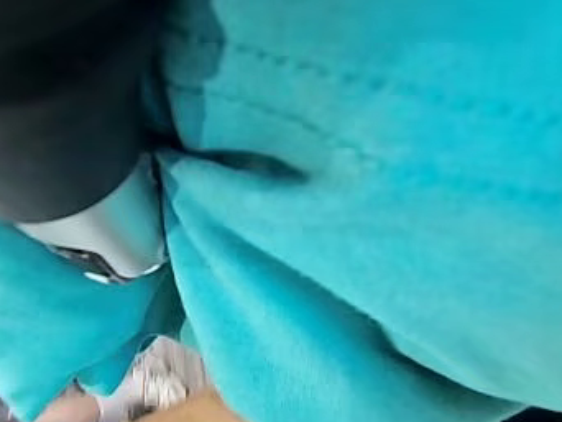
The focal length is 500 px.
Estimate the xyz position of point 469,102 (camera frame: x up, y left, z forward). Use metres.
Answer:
(0.014, -0.024, 0.066)

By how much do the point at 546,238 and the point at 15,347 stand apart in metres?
0.10

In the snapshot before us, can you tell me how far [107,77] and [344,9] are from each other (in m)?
0.03

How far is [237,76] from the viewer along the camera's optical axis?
0.235 feet

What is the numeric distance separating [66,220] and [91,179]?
0.01 metres

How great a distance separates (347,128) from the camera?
0.07 meters

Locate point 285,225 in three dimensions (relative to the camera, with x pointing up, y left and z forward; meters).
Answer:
(-0.002, -0.001, 0.080)

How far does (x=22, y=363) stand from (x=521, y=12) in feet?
0.37

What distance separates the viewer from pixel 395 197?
2.87 inches

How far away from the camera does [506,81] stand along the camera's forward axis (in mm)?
65

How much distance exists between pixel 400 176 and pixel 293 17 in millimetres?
27

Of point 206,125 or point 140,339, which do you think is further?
point 140,339

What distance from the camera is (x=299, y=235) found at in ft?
0.26

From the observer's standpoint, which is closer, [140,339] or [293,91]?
[293,91]

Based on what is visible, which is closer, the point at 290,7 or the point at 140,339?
the point at 290,7

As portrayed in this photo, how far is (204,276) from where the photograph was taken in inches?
3.22

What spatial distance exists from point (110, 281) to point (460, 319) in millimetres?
64

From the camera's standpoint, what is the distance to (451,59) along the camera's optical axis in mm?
65

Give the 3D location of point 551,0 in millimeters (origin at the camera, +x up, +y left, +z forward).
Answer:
(25, -32, 62)

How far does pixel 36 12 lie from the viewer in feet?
0.18

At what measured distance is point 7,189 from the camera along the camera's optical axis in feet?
0.23
